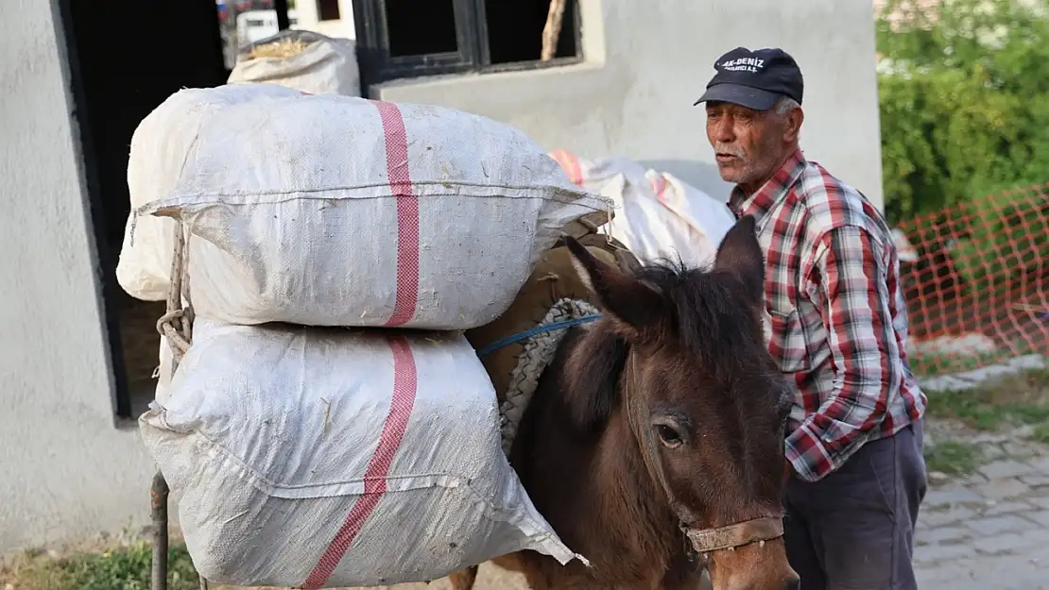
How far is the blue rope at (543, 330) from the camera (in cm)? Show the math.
Edge pixels: (476, 352), (596, 313)
Real size ≈ 35.8 cm
Size in pixels = √((596 − 476)² + (352 − 313)²) = 126 px
Focal length ≈ 910 px
Distance from the camera = focal length × real size ÷ size in pixels = 910 × 35.8 ÷ 126 = 258.6 cm
